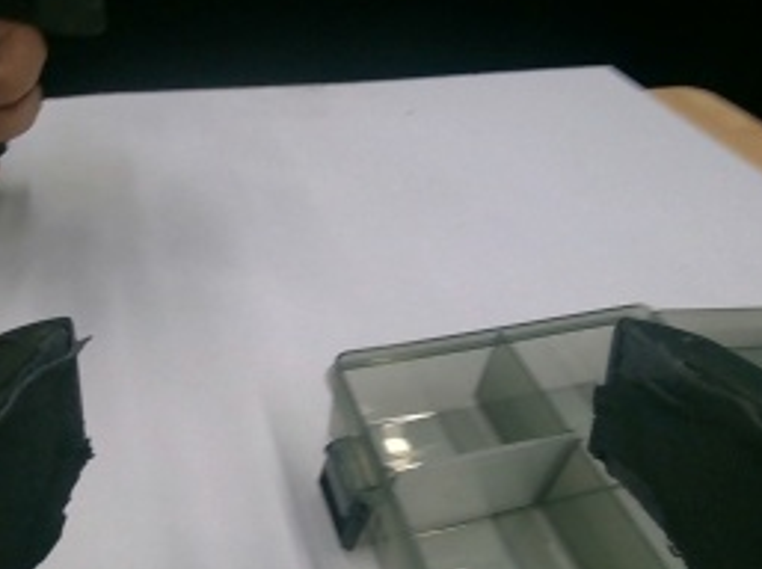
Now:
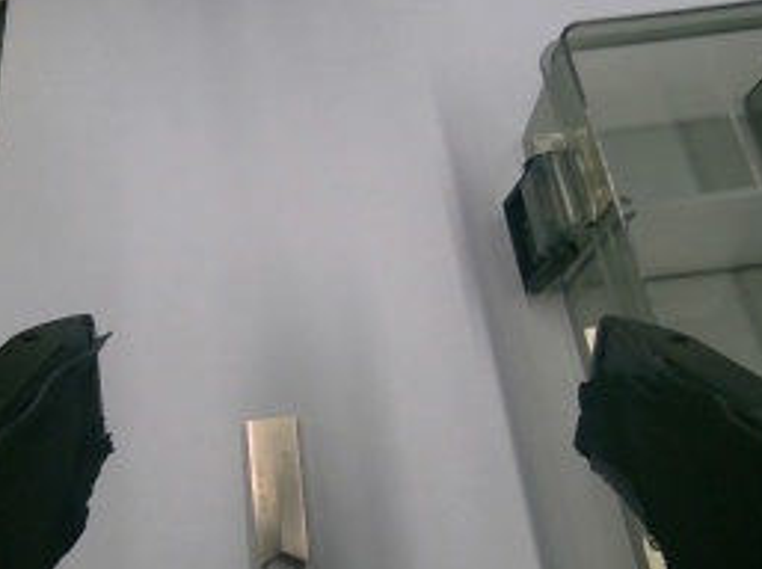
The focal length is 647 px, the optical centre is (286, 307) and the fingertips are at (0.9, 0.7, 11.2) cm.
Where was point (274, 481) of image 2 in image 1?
out of view
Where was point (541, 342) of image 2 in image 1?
out of view
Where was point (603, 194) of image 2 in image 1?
[377, 465]
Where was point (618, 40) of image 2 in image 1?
[372, 362]
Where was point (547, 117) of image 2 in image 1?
[335, 414]
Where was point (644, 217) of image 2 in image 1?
[407, 480]
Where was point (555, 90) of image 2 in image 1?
[336, 395]
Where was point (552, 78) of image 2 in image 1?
[335, 388]
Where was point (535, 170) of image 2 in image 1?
[333, 453]
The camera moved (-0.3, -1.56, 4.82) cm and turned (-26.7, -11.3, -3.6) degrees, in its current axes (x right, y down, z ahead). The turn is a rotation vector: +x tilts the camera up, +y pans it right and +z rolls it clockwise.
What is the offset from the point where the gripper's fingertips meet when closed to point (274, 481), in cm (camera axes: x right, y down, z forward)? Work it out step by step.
Same point in image 1: out of view, so can't triangulate
Depth ≈ 15.5 cm
Right of the camera = (x - centre x) * depth / focal length = (274 - 286) * 15.5 / 647 = -0.3 cm
Down from the camera = (y - centre y) * depth / focal length = (481 - 307) * 15.5 / 647 = 4.2 cm
Offset = (right, down, depth) - fingertips = (-0.3, 4.2, 15.5) - (0.9, 0.7, 11.2) = (-1.2, 3.5, 4.3) cm
Would closing now pinch that exact spot? no
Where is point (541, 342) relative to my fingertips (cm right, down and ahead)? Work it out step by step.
Same point in image 1: out of view, so can't triangulate
Depth ≈ 16.4 cm
Right of the camera = (x - centre x) * depth / focal length = (541 - 286) * 16.4 / 647 = 6.5 cm
Down from the camera = (y - centre y) * depth / focal length = (342 - 307) * 16.4 / 647 = 0.9 cm
Offset = (right, down, depth) - fingertips = (6.5, 0.9, 16.4) - (0.9, 0.7, 11.2) = (5.6, 0.2, 5.2) cm
Would closing now pinch that exact spot? no
